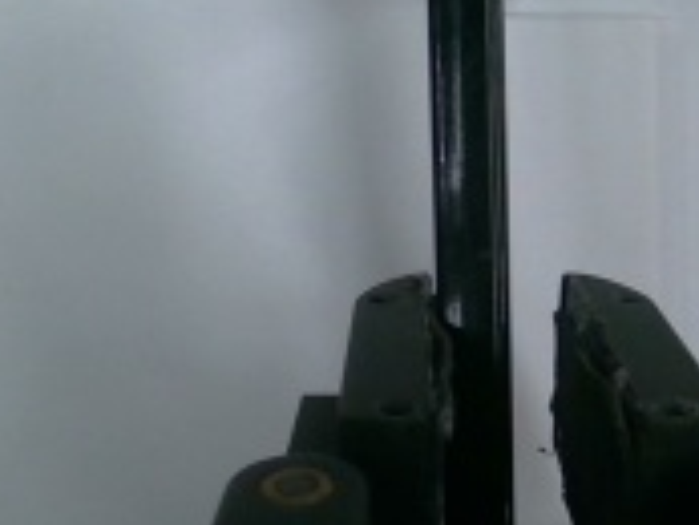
> I want to know how far the point at column 660, row 78 is from the camera. Give it in cm. Digits only.
14.1
> I want to know how far the point at column 34, row 191 is from the camera. Give it in cm. Digits only.
13.0
> I want to know how far the point at column 349, row 498 is from the camera. Give it in cm. Digits only.
7.1
> I want to know how far the point at column 329, row 159 is from the camera. Give it in cm. Digits only.
12.2
> I want to know how far the point at column 236, row 70 is from the camera. Give it in cm. Digits only.
13.1
> I want to know how far the point at column 167, row 296 is from the camera. Give it in cm. Digits only.
13.3
> In this image, is the point at column 349, row 115 over 20 centimeters away from the camera? Write 1 for yes and 0 for no.
0
> If you stretched a string from the point at column 236, row 70 straight to the point at column 660, row 78, how long would it be, in cm? Digits only.
6.8
